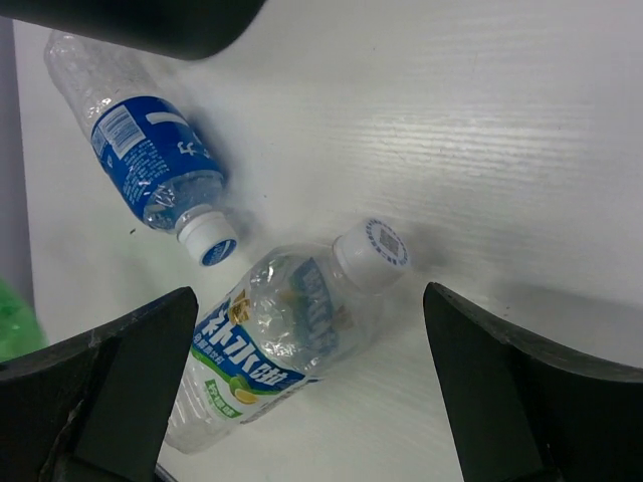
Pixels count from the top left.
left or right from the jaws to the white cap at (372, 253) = Right
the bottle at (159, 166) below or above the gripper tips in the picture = Above
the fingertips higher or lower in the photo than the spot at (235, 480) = Higher
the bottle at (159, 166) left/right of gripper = Left
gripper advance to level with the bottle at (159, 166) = 106 mm
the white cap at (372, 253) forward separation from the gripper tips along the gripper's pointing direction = 21 mm
